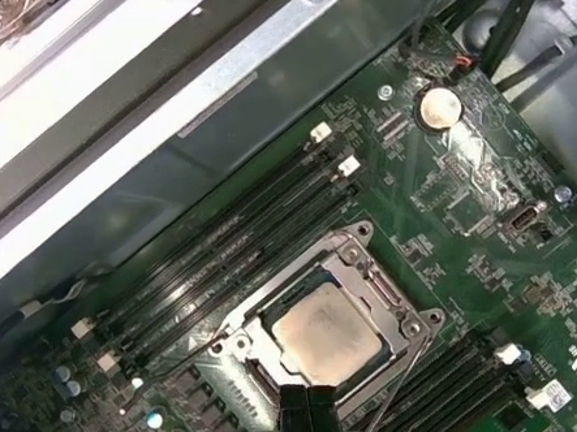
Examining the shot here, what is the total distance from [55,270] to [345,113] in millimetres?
152

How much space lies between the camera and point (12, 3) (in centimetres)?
27.7

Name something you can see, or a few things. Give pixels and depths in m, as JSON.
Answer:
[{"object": "case wall", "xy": [255, 63], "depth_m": 0.111}]

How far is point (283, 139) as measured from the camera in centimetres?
25.8

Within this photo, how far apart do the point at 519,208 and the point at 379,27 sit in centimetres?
11.4

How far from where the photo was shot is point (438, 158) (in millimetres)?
258

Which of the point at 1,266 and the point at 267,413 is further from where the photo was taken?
the point at 267,413

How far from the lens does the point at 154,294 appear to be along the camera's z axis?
0.845 feet

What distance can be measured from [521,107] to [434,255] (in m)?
0.09

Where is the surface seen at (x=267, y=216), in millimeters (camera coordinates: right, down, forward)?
(-10, 0, 257)

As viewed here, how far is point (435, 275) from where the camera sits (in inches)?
10.13

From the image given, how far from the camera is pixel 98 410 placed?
0.26 meters

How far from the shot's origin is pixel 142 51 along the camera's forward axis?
0.11 metres

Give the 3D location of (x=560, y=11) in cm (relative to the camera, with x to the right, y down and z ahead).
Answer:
(14.5, -10.9, 27.4)

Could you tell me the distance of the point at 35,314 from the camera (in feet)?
0.74

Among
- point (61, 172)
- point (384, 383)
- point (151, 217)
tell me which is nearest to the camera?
point (61, 172)

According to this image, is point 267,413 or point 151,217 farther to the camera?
point 267,413

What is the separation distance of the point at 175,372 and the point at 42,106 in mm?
166
